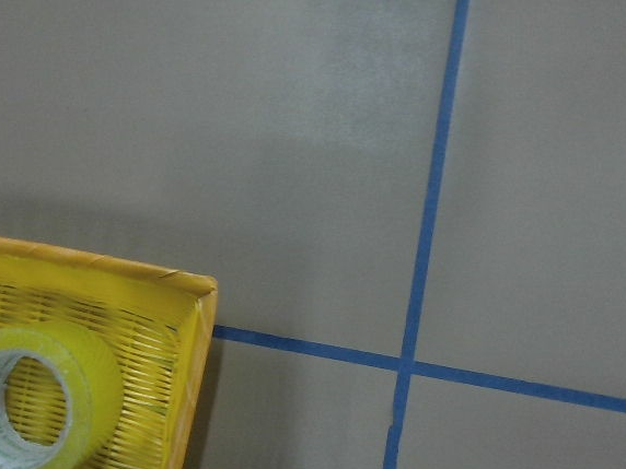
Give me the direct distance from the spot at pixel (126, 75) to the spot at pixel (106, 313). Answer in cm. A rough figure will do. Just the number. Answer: 19
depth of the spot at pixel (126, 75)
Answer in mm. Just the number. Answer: 402
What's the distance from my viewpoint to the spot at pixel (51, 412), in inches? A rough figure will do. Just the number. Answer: 14
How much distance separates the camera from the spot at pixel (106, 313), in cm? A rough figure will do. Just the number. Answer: 37
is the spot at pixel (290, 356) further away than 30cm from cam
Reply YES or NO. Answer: YES.
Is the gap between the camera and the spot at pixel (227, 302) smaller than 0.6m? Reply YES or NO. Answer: YES.
